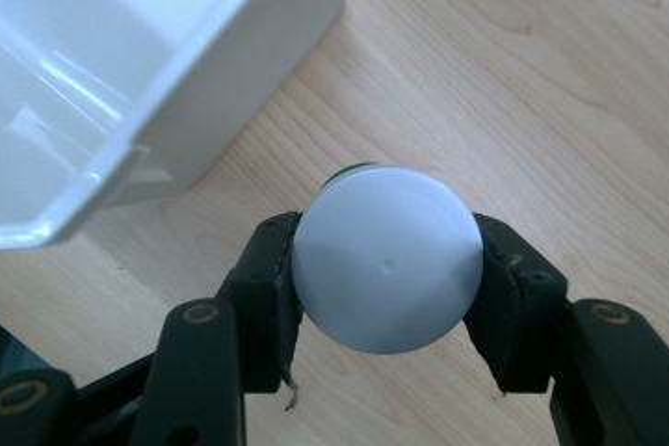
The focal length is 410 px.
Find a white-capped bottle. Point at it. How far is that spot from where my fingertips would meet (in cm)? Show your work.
Where the fingertips would meet: at (378, 246), depth ≈ 11.2 cm
White-capped bottle: at (387, 270), depth ≈ 8.3 cm
Forward = object depth - fingertip depth = 8.3 - 11.2 = -2.9 cm
Right of the fingertips ≈ -0.1 cm
Down from the fingertips ≈ 0.3 cm
Distance = √(forward² + right² + down²) = √((-2.9)² + (-0.1)² + 0.3²) = 2.9 cm
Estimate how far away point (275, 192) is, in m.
0.24
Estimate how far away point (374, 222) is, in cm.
8.2
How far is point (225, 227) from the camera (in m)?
0.24
